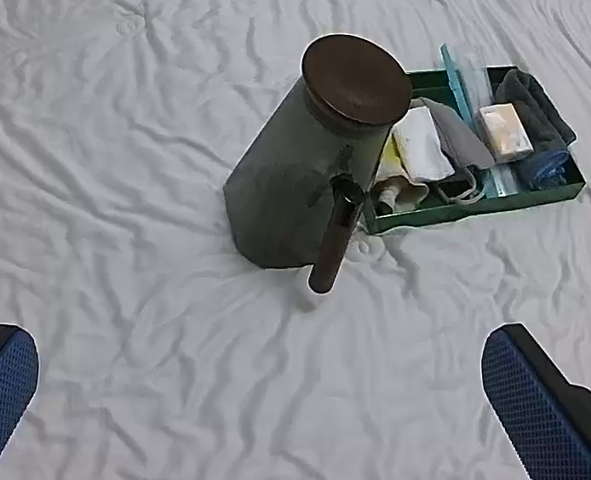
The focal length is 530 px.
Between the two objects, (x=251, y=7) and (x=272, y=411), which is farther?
(x=251, y=7)

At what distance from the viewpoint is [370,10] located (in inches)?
29.87

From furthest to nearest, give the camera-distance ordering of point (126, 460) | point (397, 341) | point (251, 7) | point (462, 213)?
point (251, 7) > point (462, 213) > point (397, 341) > point (126, 460)

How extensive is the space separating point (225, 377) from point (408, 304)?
7.72 inches

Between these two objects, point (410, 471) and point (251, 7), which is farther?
point (251, 7)

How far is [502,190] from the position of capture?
60.7cm

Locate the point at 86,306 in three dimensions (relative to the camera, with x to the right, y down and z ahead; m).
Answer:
(-0.206, 0.071, 0.490)

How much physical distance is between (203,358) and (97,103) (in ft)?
1.18

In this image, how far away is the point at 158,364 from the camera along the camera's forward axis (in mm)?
471

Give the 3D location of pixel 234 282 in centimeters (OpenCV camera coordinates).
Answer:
(-6.0, 4.4, 52.1)

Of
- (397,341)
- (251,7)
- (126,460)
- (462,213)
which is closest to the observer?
(126,460)

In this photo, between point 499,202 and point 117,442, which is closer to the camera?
point 117,442

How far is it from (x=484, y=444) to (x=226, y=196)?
1.224 ft

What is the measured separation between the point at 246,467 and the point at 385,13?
2.204 feet

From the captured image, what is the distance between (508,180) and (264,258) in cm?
32.2

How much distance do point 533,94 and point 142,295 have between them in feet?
1.78

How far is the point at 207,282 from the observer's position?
20.41 inches

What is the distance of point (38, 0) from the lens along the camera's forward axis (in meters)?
0.73

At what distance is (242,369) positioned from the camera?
0.47 m

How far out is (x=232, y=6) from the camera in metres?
0.73

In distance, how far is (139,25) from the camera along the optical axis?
0.70 meters

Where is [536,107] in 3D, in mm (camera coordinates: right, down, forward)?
(315, -162, 611)

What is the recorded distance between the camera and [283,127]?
0.43 metres
